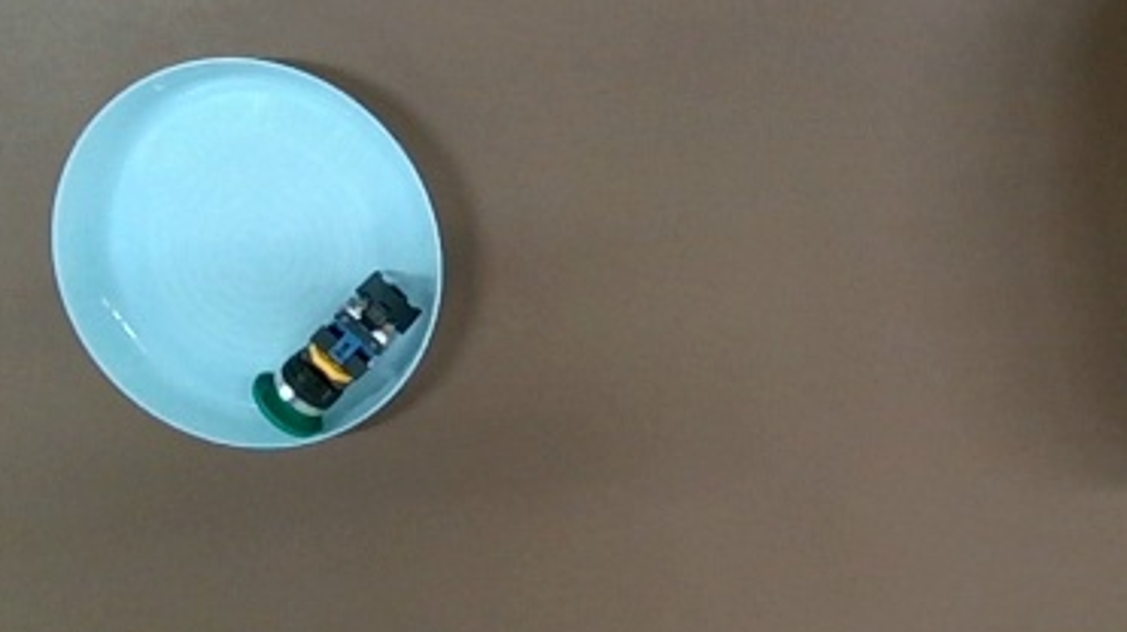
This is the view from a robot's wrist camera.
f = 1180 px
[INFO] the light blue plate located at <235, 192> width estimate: 189 millimetres
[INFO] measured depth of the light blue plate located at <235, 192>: 558 millimetres
